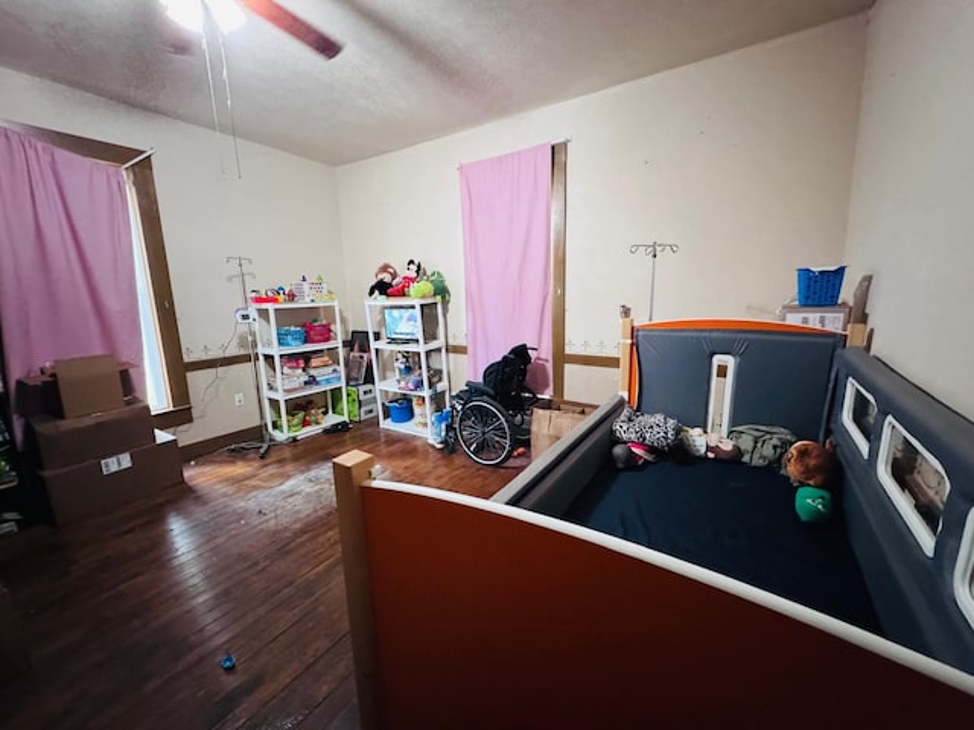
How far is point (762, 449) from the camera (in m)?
1.819
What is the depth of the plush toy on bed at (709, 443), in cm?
190.7
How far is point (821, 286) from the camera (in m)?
1.843
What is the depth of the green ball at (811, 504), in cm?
137.1
